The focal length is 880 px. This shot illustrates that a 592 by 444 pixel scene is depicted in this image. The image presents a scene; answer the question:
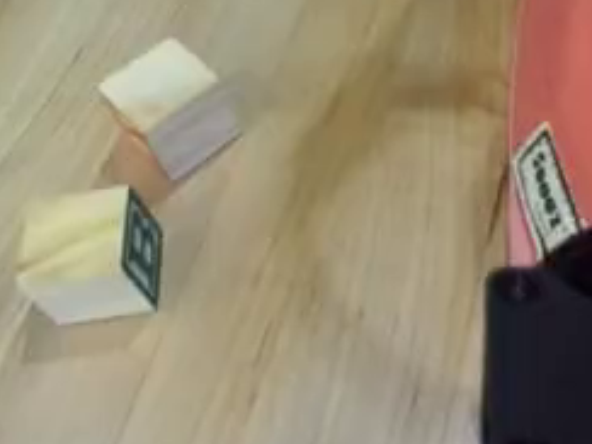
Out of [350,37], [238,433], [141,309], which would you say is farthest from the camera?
[350,37]

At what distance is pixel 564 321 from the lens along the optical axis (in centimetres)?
12.9

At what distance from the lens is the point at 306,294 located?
0.918 ft

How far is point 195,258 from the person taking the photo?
0.297 m

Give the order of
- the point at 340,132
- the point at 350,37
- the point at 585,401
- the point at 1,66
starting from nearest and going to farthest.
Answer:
the point at 585,401 → the point at 340,132 → the point at 350,37 → the point at 1,66

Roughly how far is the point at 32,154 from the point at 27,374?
0.085m

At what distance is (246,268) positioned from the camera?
0.951 ft

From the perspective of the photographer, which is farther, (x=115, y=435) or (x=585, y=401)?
(x=115, y=435)

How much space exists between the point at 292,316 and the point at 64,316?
0.068 meters

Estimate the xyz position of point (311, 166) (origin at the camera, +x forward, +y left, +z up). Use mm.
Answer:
(305, -6, 19)

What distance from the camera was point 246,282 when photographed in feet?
0.942

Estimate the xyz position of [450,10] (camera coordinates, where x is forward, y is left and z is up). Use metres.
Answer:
(0.328, -0.058, 0.080)

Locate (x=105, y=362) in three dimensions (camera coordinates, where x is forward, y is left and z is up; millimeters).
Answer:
(284, 55, -41)

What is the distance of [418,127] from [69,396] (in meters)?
0.137

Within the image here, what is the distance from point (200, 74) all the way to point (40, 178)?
7.2 centimetres

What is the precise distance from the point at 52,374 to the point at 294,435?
78 mm

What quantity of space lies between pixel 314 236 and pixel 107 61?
11.8 centimetres

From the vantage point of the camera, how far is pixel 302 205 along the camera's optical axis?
29.8 cm

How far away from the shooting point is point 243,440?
0.261 metres

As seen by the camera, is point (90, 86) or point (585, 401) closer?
point (585, 401)

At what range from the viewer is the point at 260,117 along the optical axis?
1.054 ft

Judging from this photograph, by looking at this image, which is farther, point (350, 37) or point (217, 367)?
point (350, 37)

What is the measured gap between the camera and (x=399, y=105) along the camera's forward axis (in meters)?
0.310
